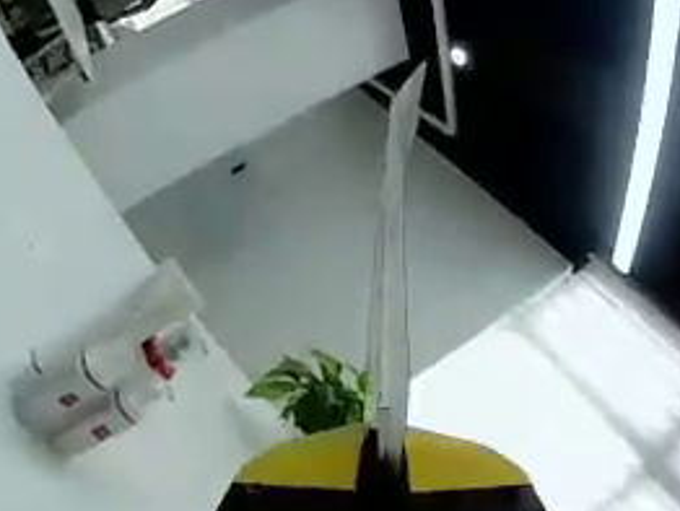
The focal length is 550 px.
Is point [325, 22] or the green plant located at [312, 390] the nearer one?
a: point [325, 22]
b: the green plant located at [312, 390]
b

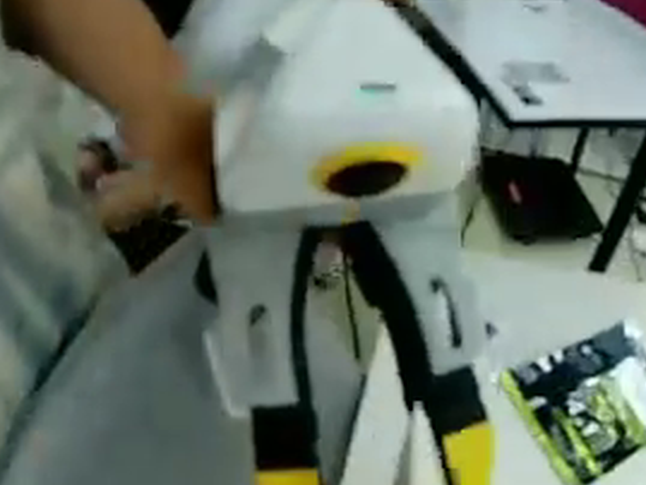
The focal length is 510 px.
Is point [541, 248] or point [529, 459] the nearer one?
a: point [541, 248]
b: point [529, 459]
b

